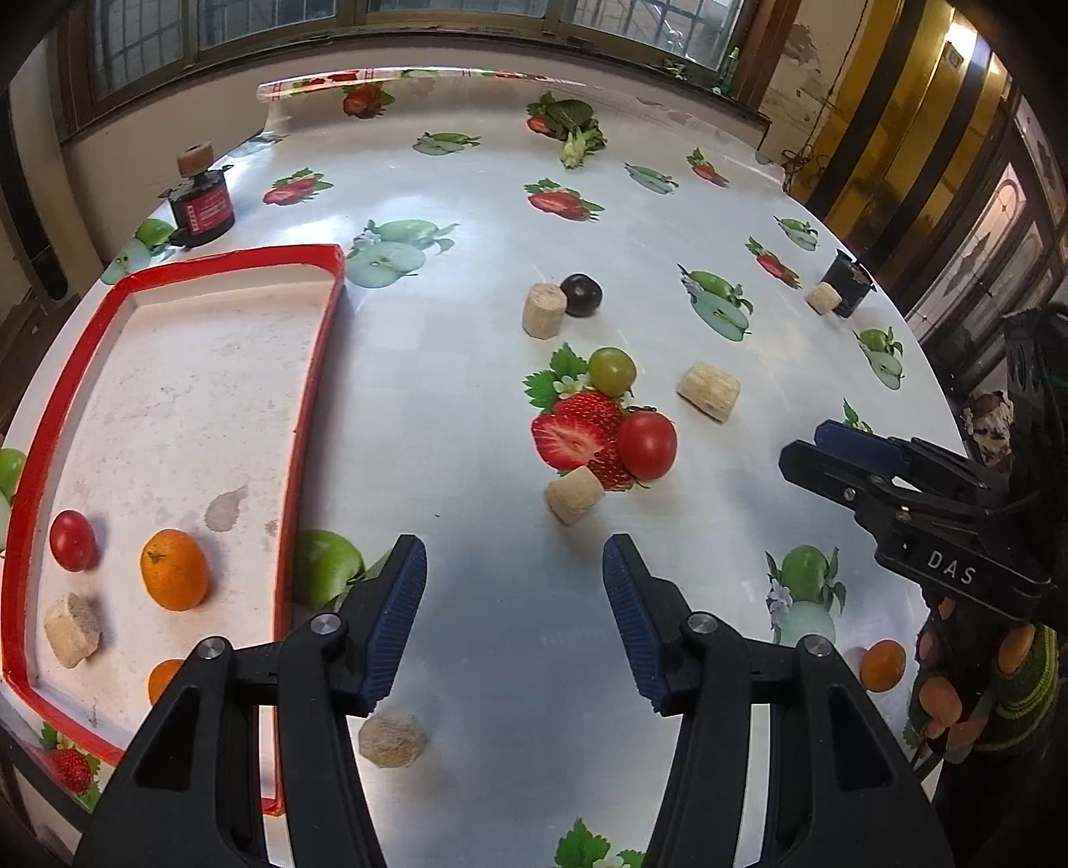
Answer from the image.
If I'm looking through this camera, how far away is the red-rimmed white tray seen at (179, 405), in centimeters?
18.0
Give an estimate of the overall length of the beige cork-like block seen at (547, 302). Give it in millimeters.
34
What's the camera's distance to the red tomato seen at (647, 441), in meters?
0.191
